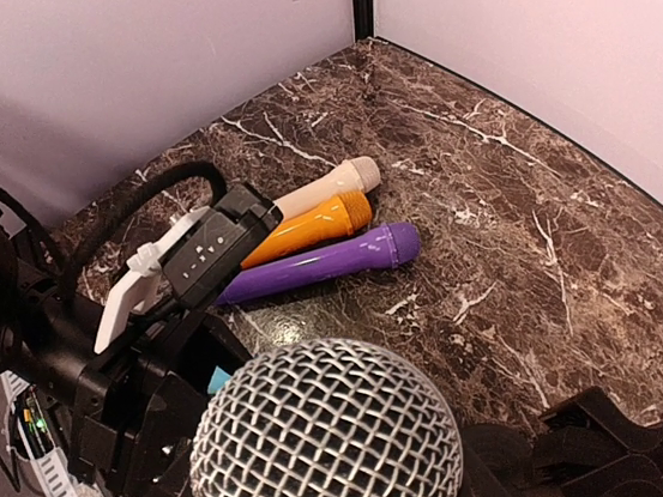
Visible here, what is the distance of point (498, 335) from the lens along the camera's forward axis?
399mm

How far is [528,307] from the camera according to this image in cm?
41.2

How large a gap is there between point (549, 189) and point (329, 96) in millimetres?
368

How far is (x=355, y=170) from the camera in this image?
0.475m

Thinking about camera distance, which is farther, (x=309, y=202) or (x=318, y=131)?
(x=318, y=131)

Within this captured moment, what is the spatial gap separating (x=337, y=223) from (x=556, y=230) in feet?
0.906

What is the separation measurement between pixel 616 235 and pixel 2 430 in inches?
32.12

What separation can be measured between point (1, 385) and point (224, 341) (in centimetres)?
42.7

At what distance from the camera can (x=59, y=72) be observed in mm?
438

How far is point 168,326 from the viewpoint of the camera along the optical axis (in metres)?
0.185

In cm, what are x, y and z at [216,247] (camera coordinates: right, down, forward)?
(-4.4, 0.0, 15.2)

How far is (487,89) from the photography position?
65.1cm

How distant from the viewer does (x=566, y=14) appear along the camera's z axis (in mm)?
444

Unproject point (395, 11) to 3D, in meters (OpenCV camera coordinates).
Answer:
(0.122, -0.449, 0.684)

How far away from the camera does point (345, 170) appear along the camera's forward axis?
47.7 centimetres

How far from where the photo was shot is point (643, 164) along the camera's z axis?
485 millimetres

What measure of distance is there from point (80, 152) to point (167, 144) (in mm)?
155

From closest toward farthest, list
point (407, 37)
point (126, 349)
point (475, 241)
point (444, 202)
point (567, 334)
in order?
point (126, 349) < point (567, 334) < point (475, 241) < point (444, 202) < point (407, 37)

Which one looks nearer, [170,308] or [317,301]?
[170,308]

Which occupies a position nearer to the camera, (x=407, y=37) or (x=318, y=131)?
(x=318, y=131)

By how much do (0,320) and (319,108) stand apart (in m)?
0.552

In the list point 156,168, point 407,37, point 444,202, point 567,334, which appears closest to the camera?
point 567,334

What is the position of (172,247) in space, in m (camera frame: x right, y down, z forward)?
(-0.063, 0.000, 0.154)
